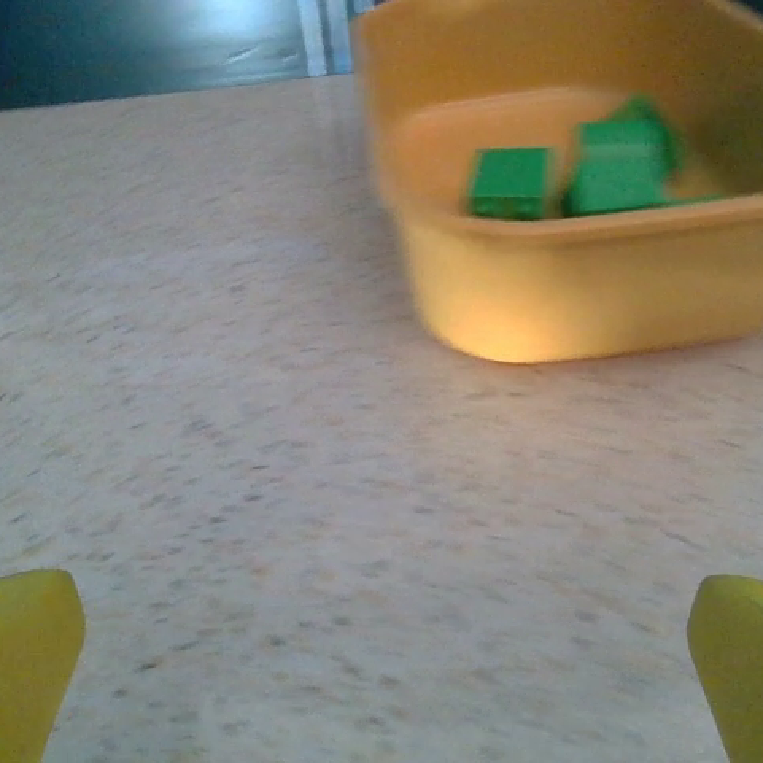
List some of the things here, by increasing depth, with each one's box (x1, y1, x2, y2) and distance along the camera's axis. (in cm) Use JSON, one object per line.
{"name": "green block", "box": [564, 156, 666, 216], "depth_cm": 22.9}
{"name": "green block", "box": [469, 148, 552, 221], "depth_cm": 24.0}
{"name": "green block", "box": [579, 119, 664, 172], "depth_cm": 25.5}
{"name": "green block", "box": [607, 95, 685, 173], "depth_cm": 28.1}

